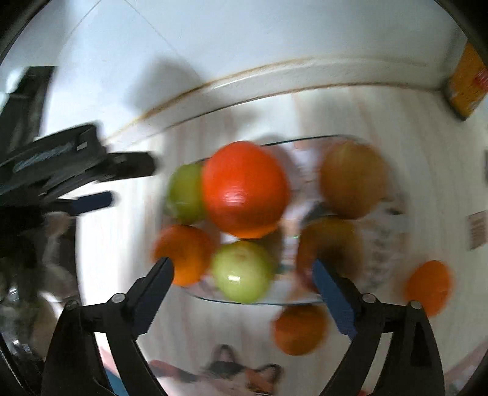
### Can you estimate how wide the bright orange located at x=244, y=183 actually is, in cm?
7.0 centimetres

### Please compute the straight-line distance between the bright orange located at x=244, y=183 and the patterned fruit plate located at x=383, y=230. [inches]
5.8 inches

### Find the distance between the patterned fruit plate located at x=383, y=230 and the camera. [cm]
15.1 centimetres

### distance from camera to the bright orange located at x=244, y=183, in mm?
137 millimetres

